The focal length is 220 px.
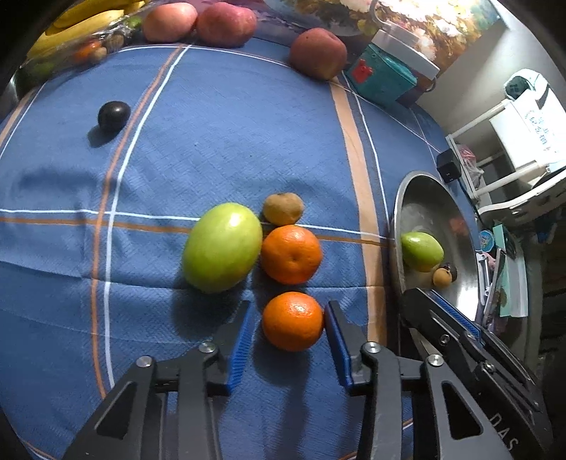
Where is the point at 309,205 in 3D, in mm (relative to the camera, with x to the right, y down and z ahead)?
(18, -34, 167)

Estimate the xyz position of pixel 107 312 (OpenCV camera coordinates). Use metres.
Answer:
(-0.106, 0.038, 0.092)

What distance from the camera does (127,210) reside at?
110 millimetres

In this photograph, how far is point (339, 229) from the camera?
0.172 metres

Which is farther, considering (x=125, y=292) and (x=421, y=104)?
(x=421, y=104)

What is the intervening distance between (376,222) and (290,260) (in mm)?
115

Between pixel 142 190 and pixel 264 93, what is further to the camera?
pixel 264 93

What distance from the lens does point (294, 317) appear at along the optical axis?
11.2cm

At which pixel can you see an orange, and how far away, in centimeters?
[292,320], 11.1 centimeters

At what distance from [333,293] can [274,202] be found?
79 mm

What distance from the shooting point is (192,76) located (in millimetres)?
149

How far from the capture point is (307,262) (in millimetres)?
123

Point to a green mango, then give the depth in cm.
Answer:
(221, 247), 9.9 cm

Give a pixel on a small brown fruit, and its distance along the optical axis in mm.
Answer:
(283,208), 136 mm

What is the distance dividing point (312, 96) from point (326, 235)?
0.555 ft

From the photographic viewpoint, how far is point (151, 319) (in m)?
0.104

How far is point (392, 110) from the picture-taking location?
0.972 ft

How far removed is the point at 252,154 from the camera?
6.10 inches

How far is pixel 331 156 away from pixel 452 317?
166 mm
